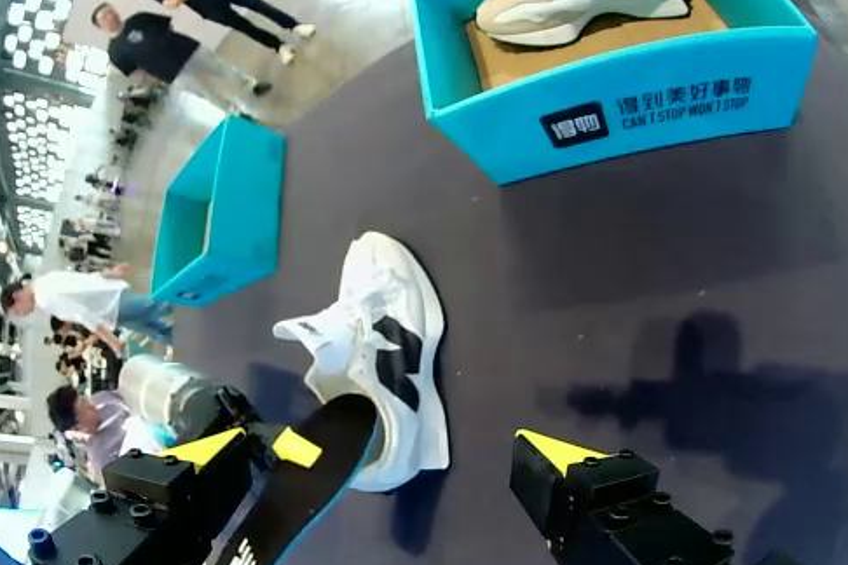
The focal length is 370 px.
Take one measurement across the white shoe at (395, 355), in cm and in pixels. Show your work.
True size ≈ 14.9 cm
Endpoints: (316, 395), (443, 332)
Apparent size = sqrt((443 - 316)^2 + (395 - 332)^2) = 142 px
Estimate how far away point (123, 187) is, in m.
5.328
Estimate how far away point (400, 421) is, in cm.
33.3
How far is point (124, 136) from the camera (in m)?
5.053
